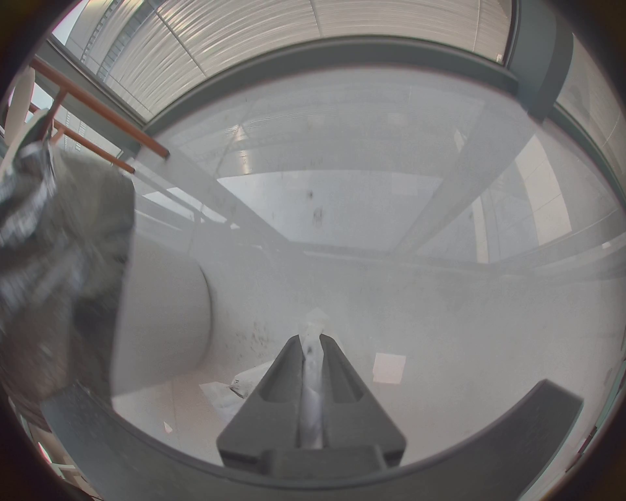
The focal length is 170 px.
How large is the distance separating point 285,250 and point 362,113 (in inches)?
9.12

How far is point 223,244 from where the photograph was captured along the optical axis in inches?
7.81

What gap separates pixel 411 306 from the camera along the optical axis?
13.2cm

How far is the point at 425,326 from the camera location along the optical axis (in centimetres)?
12.4

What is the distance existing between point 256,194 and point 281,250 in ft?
0.28

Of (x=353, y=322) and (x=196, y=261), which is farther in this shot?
(x=196, y=261)

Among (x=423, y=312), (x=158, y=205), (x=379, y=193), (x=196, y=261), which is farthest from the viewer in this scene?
(x=158, y=205)

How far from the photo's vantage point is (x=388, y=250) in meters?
0.15

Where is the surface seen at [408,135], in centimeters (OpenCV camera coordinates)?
(12.5, -15.1, 17.7)

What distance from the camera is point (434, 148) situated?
0.16 metres

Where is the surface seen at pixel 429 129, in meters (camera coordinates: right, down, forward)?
(0.160, -0.168, 0.172)

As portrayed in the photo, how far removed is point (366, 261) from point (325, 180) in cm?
10.2

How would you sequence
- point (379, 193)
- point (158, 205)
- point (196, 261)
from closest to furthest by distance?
point (379, 193)
point (196, 261)
point (158, 205)

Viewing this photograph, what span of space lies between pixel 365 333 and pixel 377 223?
10.4 centimetres

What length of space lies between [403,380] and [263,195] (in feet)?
0.81

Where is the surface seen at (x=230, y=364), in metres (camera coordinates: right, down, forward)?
(-0.093, 0.128, 0.158)

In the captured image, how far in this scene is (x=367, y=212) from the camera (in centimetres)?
16.4

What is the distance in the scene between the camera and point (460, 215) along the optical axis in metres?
0.14

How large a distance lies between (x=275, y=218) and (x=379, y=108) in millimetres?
232

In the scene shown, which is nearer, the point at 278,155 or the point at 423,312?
the point at 423,312

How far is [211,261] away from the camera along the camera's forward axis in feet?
0.65

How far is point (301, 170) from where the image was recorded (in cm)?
19.8

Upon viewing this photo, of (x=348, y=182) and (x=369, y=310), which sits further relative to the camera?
(x=348, y=182)
